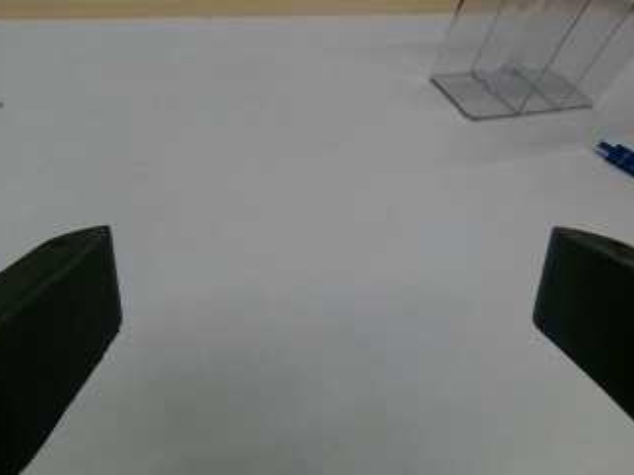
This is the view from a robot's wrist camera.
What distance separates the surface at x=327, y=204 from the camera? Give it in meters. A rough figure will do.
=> 0.23 m
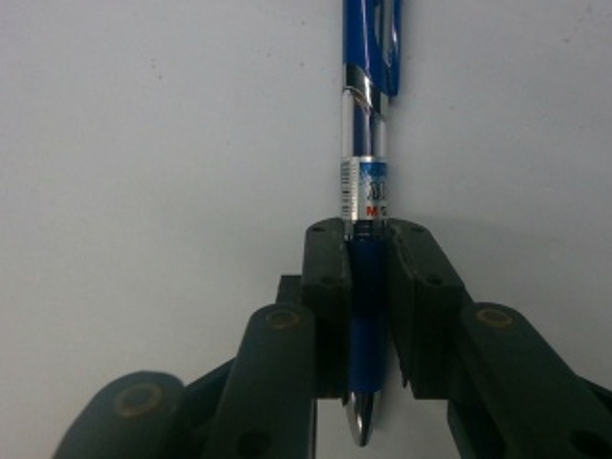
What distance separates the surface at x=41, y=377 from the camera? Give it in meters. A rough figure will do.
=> 0.15 m
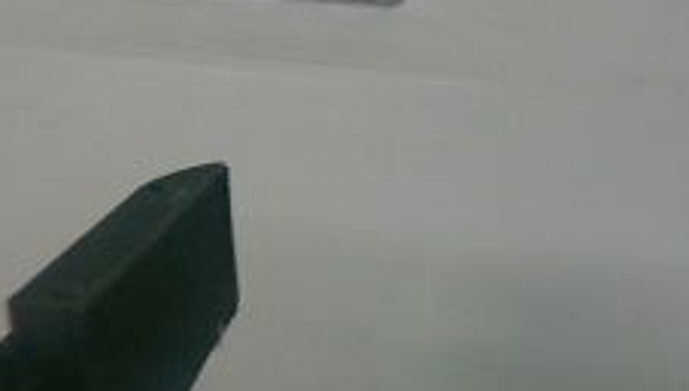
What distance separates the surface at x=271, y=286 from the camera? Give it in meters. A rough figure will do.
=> 0.19 m
